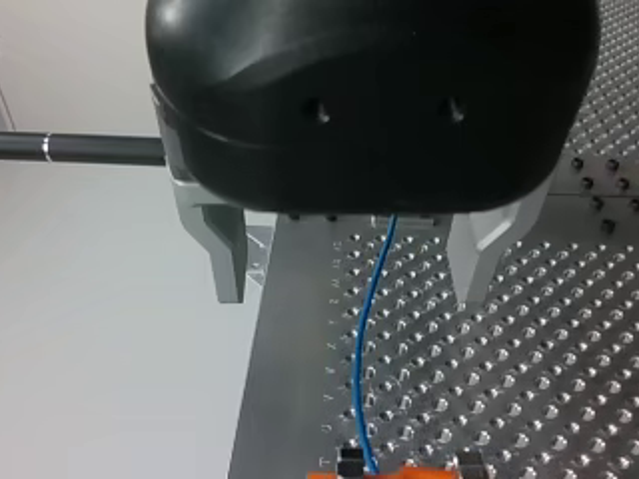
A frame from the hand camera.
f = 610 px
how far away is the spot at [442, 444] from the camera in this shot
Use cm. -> 32.2 cm or so.
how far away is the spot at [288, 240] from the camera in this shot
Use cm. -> 45.8 cm or so.
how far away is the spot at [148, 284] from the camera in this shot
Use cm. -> 140.4 cm or so.
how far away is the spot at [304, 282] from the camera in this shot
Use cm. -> 42.2 cm or so.
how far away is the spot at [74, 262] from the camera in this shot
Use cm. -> 146.5 cm or so.
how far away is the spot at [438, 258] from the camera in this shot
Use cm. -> 44.3 cm or so.
